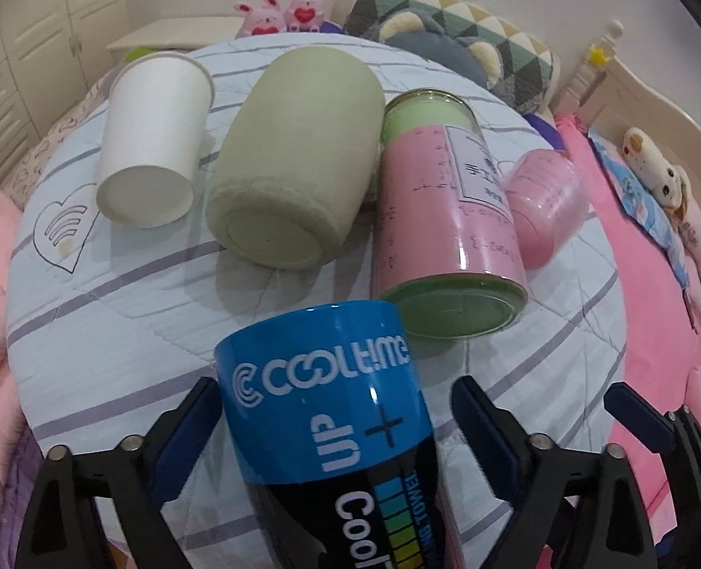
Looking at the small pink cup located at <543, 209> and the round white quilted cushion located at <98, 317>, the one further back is the small pink cup.
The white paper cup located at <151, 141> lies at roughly 4.0 inches from the camera.
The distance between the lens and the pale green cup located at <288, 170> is 4.0 inches.
